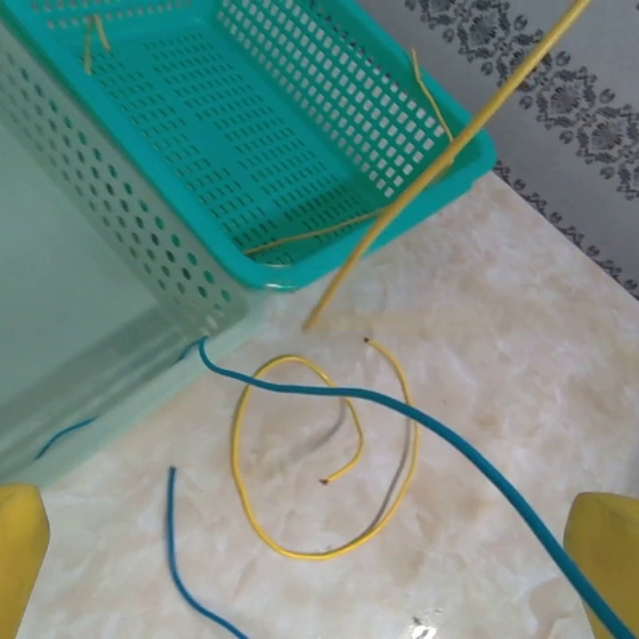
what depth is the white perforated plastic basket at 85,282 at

The camera sees the white perforated plastic basket at 85,282 at a depth of 13.4 inches.

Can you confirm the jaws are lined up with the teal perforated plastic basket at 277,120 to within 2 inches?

yes

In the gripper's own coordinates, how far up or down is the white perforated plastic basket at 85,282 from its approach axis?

For the arm to point straight at the white perforated plastic basket at 85,282, its up/down shift in the tool frame is 2.1 inches down.

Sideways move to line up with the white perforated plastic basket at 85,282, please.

The left/right displacement of the white perforated plastic basket at 85,282 relative to the tool tip is 5.7 inches left.

